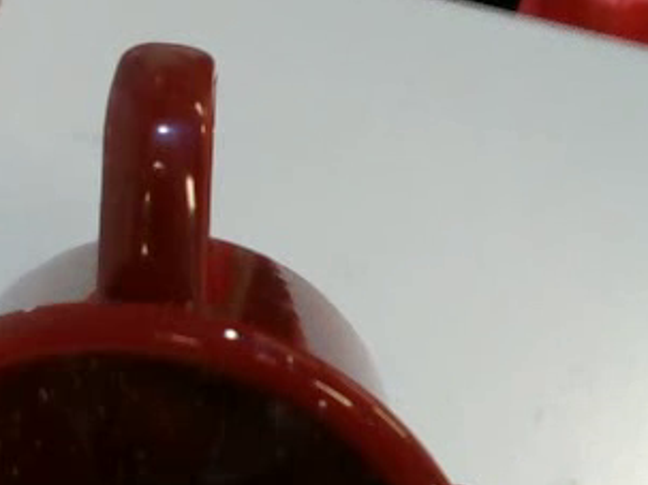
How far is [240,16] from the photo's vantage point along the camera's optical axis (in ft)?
2.28

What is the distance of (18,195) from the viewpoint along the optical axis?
1.948 feet

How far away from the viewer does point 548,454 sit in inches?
21.09

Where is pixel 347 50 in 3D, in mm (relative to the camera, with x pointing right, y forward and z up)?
(12, 688, 100)

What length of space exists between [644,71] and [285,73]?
18.7cm

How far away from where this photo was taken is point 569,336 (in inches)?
22.77

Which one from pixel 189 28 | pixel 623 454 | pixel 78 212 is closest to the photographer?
pixel 623 454

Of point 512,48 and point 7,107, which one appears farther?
point 512,48

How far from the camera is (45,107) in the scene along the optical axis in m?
0.63

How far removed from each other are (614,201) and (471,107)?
8.6 cm

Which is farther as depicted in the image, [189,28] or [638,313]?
[189,28]

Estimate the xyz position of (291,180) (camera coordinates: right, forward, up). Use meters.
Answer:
(-0.015, 0.621, 0.030)

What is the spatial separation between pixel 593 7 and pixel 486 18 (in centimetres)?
11.4

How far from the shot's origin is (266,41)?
685 mm

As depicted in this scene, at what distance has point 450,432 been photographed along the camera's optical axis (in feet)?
1.76

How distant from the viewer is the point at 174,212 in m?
0.15

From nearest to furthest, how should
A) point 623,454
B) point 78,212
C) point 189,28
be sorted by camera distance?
1. point 623,454
2. point 78,212
3. point 189,28

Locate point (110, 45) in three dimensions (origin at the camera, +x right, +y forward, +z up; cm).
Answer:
(-11.0, 66.9, 10.2)

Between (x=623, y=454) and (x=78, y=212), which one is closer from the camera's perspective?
(x=623, y=454)

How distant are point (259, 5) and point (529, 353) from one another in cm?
25.2

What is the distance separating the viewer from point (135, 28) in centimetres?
68.0

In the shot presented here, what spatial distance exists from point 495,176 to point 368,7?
0.435 feet

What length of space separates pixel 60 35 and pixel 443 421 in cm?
29.1
